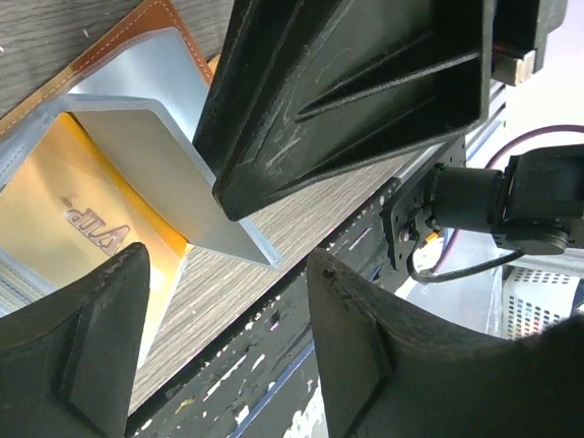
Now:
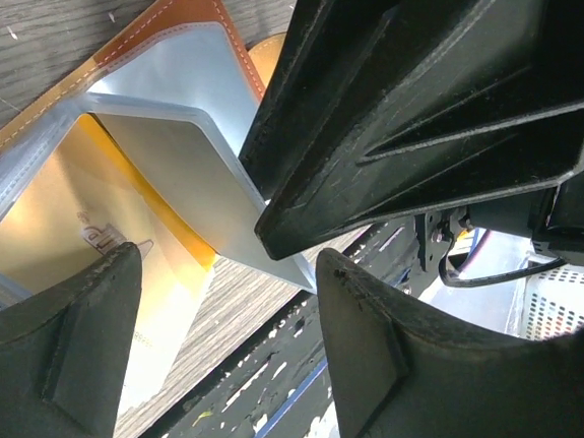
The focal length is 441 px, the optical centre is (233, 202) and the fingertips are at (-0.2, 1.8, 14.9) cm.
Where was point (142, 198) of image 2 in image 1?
[117, 188]
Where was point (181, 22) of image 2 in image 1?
[143, 32]
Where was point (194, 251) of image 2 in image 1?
[167, 239]
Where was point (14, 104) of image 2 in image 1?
[2, 106]
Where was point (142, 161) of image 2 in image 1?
[113, 152]
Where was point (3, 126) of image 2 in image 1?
out of view
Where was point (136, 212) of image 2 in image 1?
[113, 200]
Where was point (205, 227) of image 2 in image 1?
[175, 216]
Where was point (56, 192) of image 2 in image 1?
[42, 179]
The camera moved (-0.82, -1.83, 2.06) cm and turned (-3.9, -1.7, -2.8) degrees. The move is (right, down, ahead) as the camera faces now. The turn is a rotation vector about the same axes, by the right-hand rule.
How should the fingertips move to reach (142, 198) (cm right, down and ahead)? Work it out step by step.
In image 1: (117, 188)
Lens distortion: small
With the camera's turn undone = (117, 188) rotated by (3.9, 1.7, 2.8) degrees = (132, 153)
Parallax in y = 153 - 198 = -45 px
Pixels from centre = 153 - 202 = -49 px
Depth = (focal length × move down - pixels from centre × move ahead) / parallax = (441 × (-1.83) - (-49) × 2.06) / (-45) = (-807.03 - (-100.94)) / (-45) = -706.09 / (-45) = 15.7 cm
Right of the camera = (x - centre x) × depth / focal length = (142 - 233) × 15.7 / 441 = -3.2 cm
Down from the camera = (y - centre y) × depth / focal length = (198 - 202) × 15.7 / 441 = -0.1 cm
From the fingertips = (right, down, depth) - fingertips = (-3.2, -0.1, 15.7) - (-0.2, 1.8, 14.9) = (-3.0, -1.9, 0.8) cm
If I closed now, would that point be between the fingertips? no
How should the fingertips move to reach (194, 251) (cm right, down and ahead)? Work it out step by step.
In image 1: (167, 239)
Lens distortion: small
With the camera's turn undone = (167, 239) rotated by (3.9, 1.7, 2.8) degrees = (180, 206)
Parallax in y = 206 - 251 = -45 px
Pixels from centre = 206 - 202 = 4 px
Depth = (focal length × move down - pixels from centre × move ahead) / parallax = (441 × (-1.83) - 4 × 2.06) / (-45) = (-807.03 - 8.24) / (-45) = -815.27 / (-45) = 18.1 cm
Right of the camera = (x - centre x) × depth / focal length = (194 - 233) × 18.1 / 441 = -1.6 cm
Down from the camera = (y - centre y) × depth / focal length = (251 - 202) × 18.1 / 441 = 2.0 cm
From the fingertips = (right, down, depth) - fingertips = (-1.6, 2.0, 18.1) - (-0.2, 1.8, 14.9) = (-1.4, 0.2, 3.2) cm
If I closed now, would that point be between the fingertips? no
